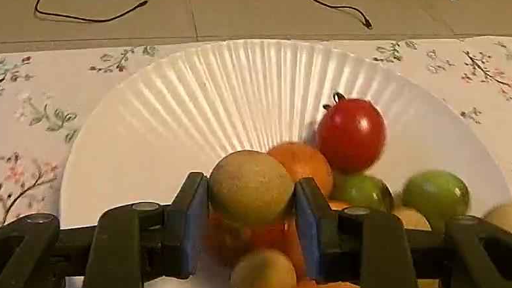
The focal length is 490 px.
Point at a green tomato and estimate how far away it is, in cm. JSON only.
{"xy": [437, 195], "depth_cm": 20.7}
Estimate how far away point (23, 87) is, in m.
0.283
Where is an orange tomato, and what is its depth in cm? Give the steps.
Location: (303, 160)
Edge pixels: (284, 143), (330, 191)
Apparent span = sqrt((330 - 284)^2 + (191 - 143)^2) = 66 px
Real span ≈ 3.2 cm
Distance from the camera = focal length * real span / apparent span = 490 * 3.2 / 66 = 23.8 cm
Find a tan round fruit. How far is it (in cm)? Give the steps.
Location: (252, 189)
Edge pixels: (212, 170), (286, 207)
Apparent span = sqrt((286 - 212)^2 + (207 - 170)^2) = 83 px
Real span ≈ 2.5 cm
Distance from the camera = focal length * real span / apparent span = 490 * 2.5 / 83 = 14.8 cm
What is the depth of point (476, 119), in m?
0.316
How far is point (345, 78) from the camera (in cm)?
28.2
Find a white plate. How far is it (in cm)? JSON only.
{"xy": [200, 103], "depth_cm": 25.7}
